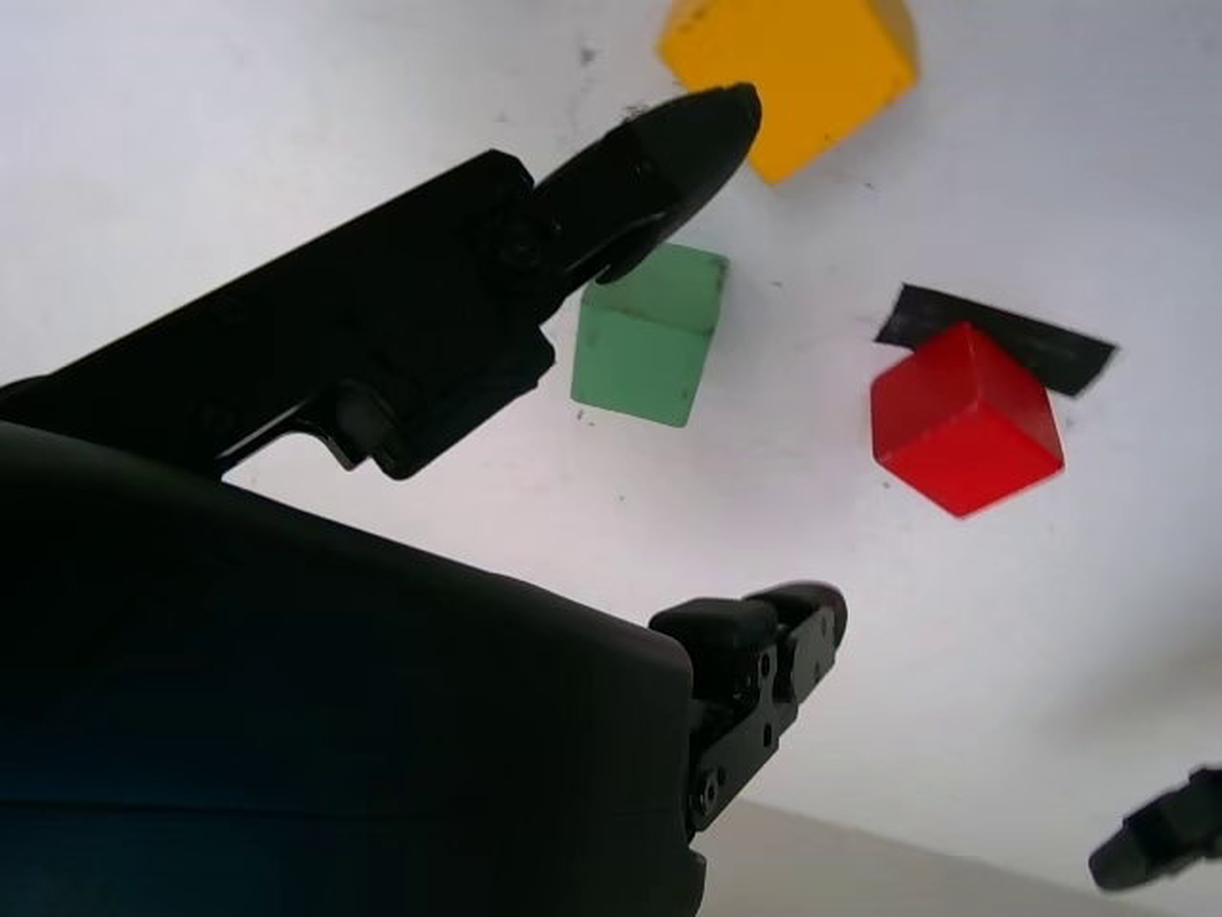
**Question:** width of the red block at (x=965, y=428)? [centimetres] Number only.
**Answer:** 6.5

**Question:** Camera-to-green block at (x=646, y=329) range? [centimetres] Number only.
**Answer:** 25.5

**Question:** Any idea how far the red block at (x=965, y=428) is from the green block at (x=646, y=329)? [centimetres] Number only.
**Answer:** 11.3

